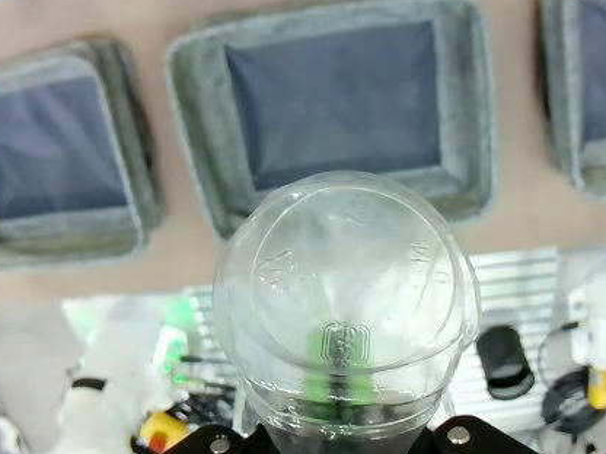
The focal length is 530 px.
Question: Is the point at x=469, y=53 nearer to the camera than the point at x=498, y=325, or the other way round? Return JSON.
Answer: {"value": "point at x=469, y=53"}

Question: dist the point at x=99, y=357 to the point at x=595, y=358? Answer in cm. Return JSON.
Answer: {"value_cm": 79.8}

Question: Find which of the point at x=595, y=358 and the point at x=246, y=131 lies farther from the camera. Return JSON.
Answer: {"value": "point at x=595, y=358"}

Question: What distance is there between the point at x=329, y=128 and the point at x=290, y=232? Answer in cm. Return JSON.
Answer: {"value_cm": 44.7}

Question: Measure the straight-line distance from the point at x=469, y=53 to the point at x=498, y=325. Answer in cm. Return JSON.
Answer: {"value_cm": 51.9}

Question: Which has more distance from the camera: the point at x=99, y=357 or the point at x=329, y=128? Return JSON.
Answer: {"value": "point at x=99, y=357"}

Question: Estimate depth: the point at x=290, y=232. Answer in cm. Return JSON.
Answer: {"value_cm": 11.2}

